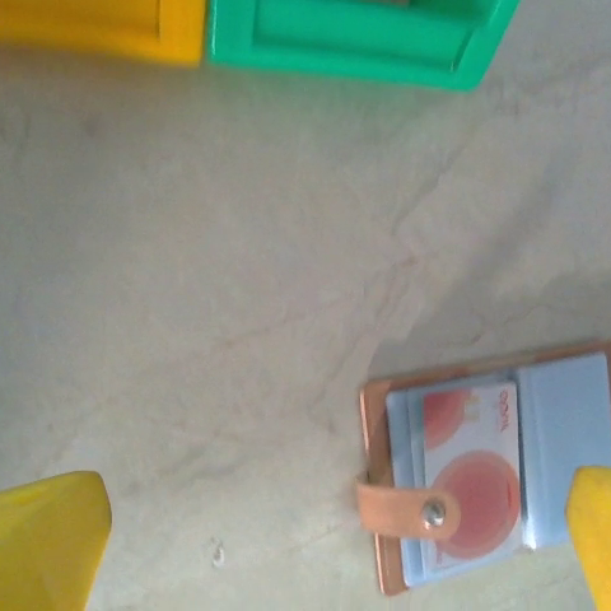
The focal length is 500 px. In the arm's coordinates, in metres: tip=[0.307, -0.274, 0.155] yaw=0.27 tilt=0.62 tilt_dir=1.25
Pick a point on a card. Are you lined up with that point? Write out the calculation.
Card: pixel (471, 420)
Spot straight below the gripper: (221, 403)
Offset right in the picture ≈ 0.119 m
Offset up in the picture ≈ -0.014 m
Picture right, in the arm's axes = (cos(yaw), sin(yaw)) = (cos(0.27), sin(0.27)) = (0.964, 0.267)
Picture up, in the arm's axes = (-sin(yaw), cos(yaw)) = (-0.267, 0.964)
Move = offset right × picture right + offset up × picture up = 0.119 × (0.964, 0.267) + (-0.014) × (-0.267, 0.964) = (0.118, 0.018) m
New position = tip + move = (0.307, -0.274) + (0.118, 0.018) = (0.425, -0.256) m
Length of the move = √(0.118² + 0.018²) = 0.119 m
Lined up (within 0.02 m)? 0.119 ≥ 0.02, so no
